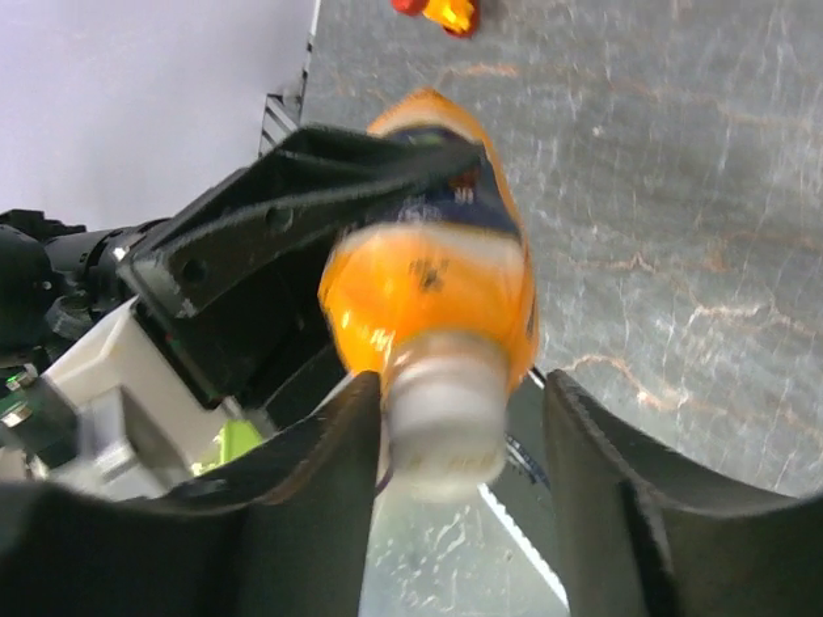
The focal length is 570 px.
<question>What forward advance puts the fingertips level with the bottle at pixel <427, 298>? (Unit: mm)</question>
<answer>About 17 mm</answer>
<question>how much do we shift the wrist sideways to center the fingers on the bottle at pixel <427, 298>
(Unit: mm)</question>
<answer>Left: 9 mm</answer>
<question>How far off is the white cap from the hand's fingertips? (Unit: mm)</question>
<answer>About 18 mm</answer>
